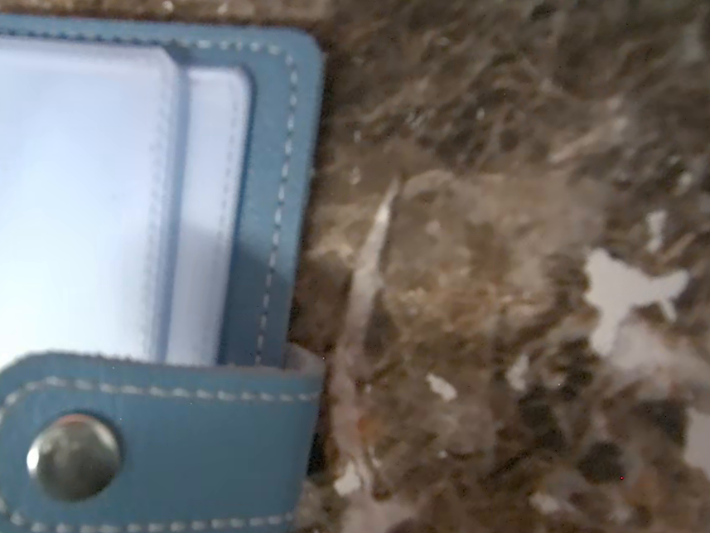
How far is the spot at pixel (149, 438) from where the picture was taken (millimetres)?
About 58 millimetres.

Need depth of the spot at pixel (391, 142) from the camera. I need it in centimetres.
About 8.4 centimetres.

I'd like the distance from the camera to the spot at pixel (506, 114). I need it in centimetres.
About 8.4 centimetres.

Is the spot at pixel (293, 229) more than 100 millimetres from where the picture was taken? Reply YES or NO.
NO.

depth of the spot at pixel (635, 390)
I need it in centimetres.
About 8.5 centimetres.

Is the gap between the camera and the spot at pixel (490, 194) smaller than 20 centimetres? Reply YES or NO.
YES.

